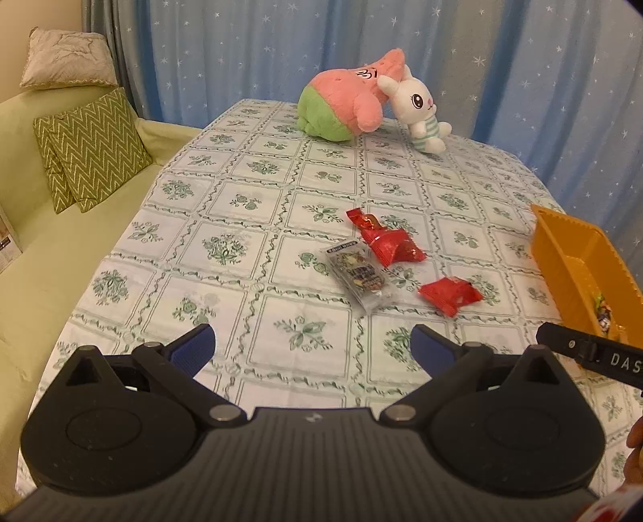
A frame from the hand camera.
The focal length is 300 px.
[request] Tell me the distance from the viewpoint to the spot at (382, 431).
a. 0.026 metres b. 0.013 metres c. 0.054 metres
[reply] c
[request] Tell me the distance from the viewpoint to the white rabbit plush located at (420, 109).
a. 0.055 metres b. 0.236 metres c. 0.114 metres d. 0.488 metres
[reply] d
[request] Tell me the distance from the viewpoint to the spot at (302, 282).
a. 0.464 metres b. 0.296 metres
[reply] b
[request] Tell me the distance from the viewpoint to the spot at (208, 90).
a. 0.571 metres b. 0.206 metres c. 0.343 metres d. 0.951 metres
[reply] d
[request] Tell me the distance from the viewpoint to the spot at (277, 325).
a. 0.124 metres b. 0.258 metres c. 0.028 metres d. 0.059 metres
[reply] b
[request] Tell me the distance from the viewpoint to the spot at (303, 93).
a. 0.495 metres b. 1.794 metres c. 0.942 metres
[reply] a
